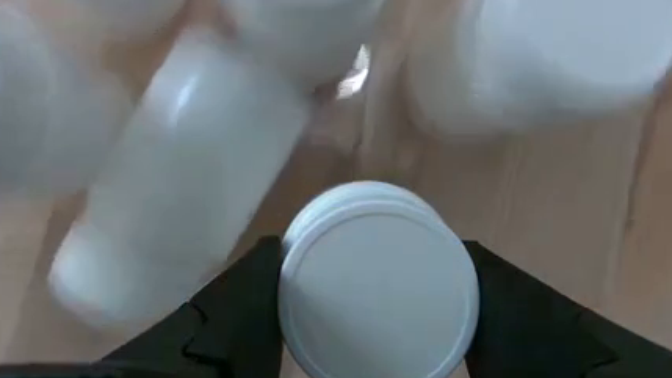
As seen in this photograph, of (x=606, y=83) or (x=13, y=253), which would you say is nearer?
(x=606, y=83)

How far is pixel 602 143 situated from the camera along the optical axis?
7.83 inches

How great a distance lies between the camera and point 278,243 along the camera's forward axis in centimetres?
10.1

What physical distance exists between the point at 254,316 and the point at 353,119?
0.406 ft

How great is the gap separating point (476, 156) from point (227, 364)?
15.1 centimetres

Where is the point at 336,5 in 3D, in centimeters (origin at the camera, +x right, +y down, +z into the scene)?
(0.0, -4.1, 11.3)

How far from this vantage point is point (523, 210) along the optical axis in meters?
0.20

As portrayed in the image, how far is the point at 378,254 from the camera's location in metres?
0.09

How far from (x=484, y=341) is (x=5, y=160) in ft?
0.34

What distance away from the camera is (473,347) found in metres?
0.09

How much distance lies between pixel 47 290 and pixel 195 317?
135 mm

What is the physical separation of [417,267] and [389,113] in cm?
10.8

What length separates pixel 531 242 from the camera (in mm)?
195

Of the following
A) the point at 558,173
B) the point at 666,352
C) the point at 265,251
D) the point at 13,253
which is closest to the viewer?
the point at 666,352

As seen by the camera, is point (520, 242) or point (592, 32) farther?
point (520, 242)

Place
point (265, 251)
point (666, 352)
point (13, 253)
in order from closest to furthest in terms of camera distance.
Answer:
point (666, 352)
point (265, 251)
point (13, 253)

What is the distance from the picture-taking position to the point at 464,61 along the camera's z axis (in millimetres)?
128

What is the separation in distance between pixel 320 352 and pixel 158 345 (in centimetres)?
3.6

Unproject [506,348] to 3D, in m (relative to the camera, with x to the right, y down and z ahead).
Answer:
(0.027, 0.025, 0.080)

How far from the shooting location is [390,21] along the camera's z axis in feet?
0.63

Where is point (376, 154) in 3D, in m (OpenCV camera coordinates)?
(0.015, -0.013, 0.190)

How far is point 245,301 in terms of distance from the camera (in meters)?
0.07

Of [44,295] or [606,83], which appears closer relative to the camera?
[606,83]
